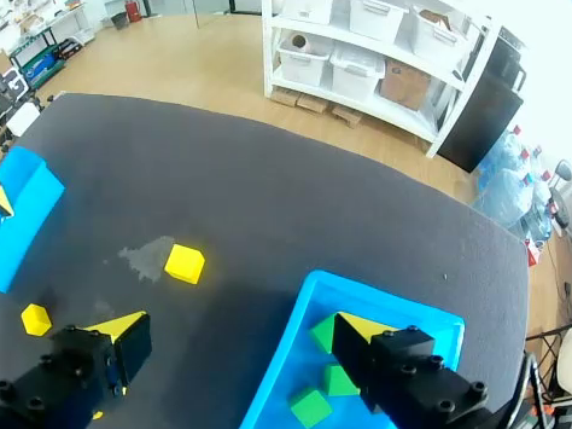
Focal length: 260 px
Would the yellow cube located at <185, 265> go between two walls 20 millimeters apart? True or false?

False

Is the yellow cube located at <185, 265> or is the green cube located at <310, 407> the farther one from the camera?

yellow cube

